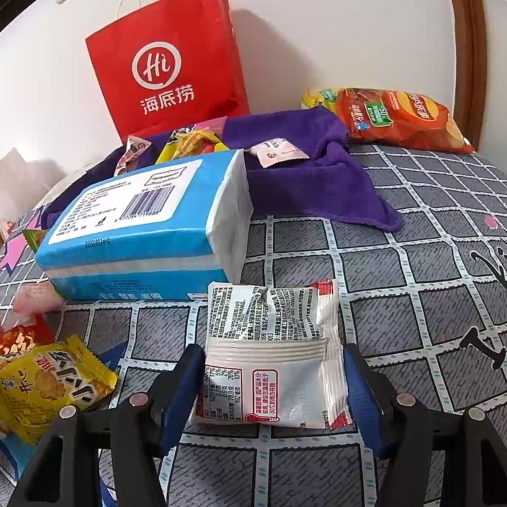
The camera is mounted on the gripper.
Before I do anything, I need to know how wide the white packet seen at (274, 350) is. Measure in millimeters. About 58 mm, judging by the image.
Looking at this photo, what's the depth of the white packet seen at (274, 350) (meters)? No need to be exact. I'd say 0.10 m.
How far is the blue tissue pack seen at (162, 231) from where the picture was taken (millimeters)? Roughly 112 mm from the viewpoint.
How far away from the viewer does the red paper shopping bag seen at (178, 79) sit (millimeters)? Depth: 282 mm.
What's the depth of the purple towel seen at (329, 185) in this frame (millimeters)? 173 mm from the camera.
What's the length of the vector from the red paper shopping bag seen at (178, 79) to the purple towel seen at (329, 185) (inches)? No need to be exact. Straight line: 13 in.
